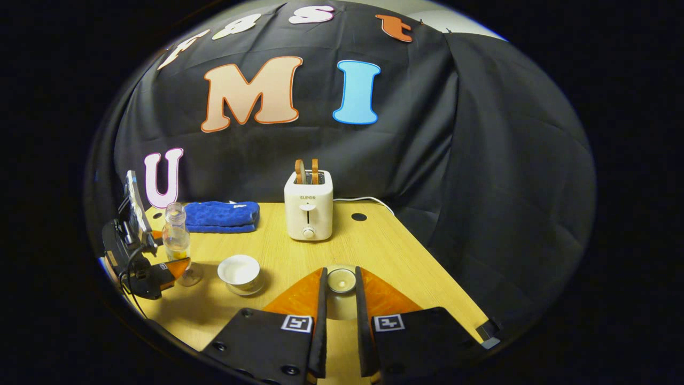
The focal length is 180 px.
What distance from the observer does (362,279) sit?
0.12m

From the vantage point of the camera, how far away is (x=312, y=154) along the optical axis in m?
0.62

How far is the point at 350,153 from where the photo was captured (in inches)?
24.19

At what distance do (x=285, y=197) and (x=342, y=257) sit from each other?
221mm

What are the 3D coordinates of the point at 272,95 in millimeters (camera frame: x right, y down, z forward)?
(-245, -408, 469)

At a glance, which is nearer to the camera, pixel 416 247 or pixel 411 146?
pixel 416 247

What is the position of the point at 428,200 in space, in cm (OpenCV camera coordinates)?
(38.6, 1.8, 69.7)

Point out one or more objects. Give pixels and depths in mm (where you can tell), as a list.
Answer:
- folded blue cloth (222, 215): 475 mm
- coaster (191, 276)
- teacup lid (341, 282): 125 mm
- bottle (176, 240)
- wooden table (385, 251): 422 mm
- white toaster (309, 211): 411 mm

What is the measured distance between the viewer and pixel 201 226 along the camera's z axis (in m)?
0.41

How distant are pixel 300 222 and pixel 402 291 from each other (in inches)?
12.08

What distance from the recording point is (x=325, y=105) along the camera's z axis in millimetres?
530

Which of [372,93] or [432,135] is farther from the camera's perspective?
[432,135]

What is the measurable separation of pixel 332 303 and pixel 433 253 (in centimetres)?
81.6

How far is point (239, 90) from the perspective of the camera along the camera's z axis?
41.1 centimetres

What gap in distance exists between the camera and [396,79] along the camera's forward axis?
49.8 centimetres

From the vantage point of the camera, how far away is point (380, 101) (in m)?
0.53

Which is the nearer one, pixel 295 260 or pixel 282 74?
pixel 295 260

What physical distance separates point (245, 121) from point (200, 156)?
246 mm
